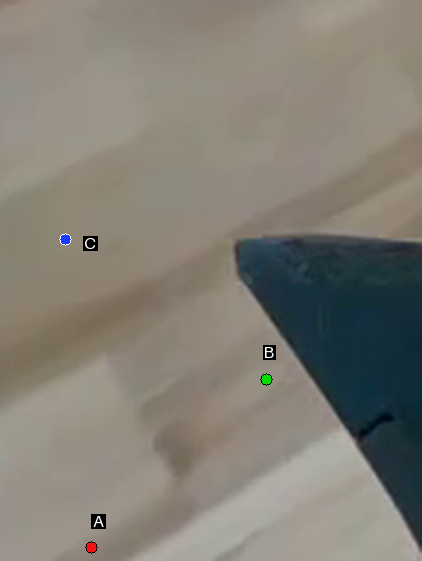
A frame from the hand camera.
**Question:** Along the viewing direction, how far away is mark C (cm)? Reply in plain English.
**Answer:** It's roughly 23.1 cm from the lens.

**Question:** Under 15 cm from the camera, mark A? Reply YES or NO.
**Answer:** NO.

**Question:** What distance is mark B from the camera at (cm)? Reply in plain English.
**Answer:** Depth: 23.9 cm.

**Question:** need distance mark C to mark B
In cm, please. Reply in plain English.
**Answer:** It's about 6.0 cm.

